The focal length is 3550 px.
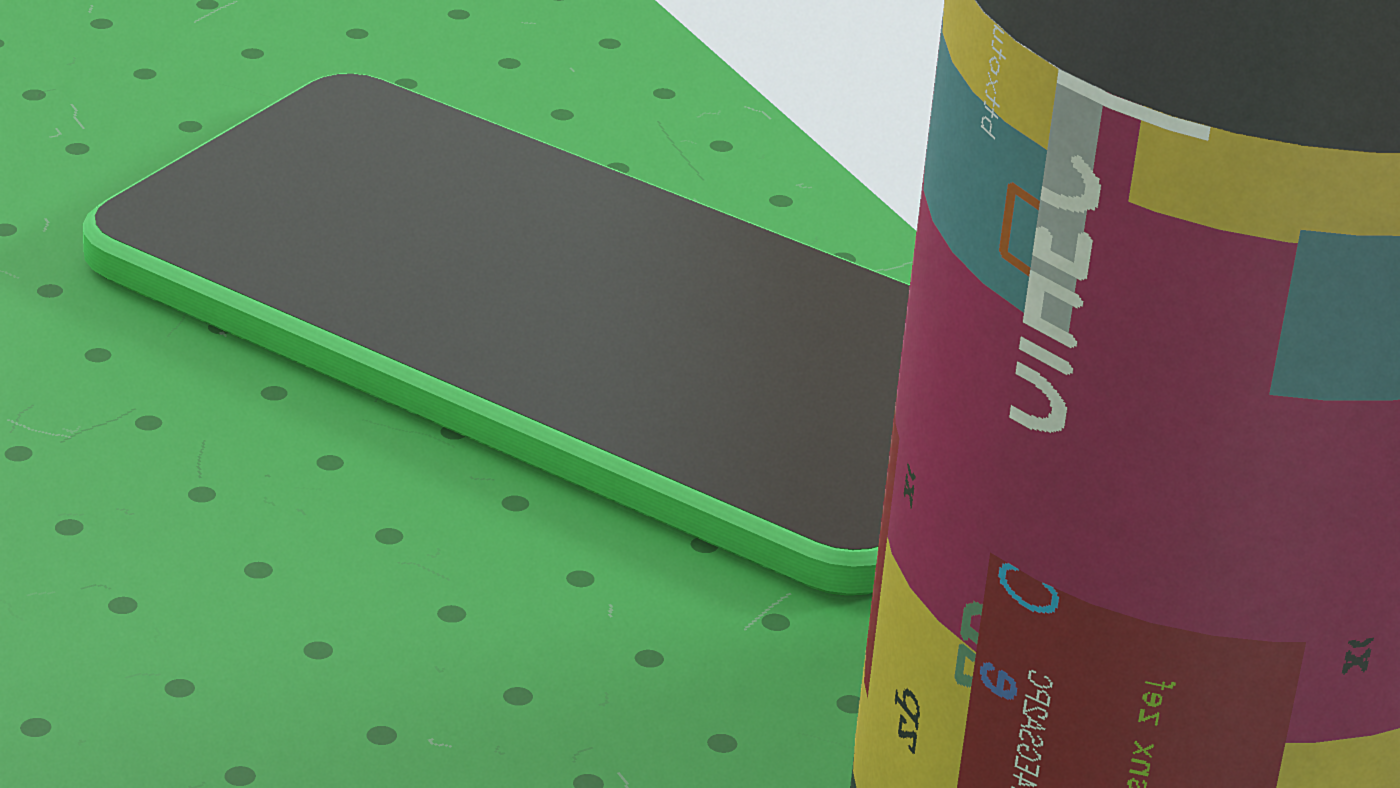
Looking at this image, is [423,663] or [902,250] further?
[902,250]

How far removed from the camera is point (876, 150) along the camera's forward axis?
2.118ft

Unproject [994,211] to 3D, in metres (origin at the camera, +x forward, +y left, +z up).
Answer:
(0.367, -0.030, 0.019)

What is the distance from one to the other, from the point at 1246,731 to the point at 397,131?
0.911 feet

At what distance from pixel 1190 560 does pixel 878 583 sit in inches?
2.13

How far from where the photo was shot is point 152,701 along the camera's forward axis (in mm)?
497

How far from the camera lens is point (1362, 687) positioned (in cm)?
38.0

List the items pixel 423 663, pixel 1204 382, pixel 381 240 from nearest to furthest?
1. pixel 1204 382
2. pixel 423 663
3. pixel 381 240

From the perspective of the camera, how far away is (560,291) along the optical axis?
0.58 metres

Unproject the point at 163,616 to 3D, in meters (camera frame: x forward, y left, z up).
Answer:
(0.514, 0.078, -0.032)

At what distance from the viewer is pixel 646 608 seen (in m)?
0.52

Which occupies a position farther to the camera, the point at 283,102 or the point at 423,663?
the point at 283,102

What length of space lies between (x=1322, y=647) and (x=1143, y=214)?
0.06 meters

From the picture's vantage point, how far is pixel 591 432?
0.55 m

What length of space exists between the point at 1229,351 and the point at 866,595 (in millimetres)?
180

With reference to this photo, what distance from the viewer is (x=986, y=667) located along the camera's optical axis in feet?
1.28

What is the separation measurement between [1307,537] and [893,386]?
200mm

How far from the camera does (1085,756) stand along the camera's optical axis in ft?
1.27

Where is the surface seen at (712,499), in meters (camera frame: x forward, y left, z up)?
(0.534, -0.002, -0.016)

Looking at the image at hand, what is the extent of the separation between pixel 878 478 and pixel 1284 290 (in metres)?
0.20

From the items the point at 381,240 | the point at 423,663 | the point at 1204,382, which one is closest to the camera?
the point at 1204,382

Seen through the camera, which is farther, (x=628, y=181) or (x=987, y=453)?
(x=628, y=181)

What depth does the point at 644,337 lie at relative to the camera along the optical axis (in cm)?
57.1
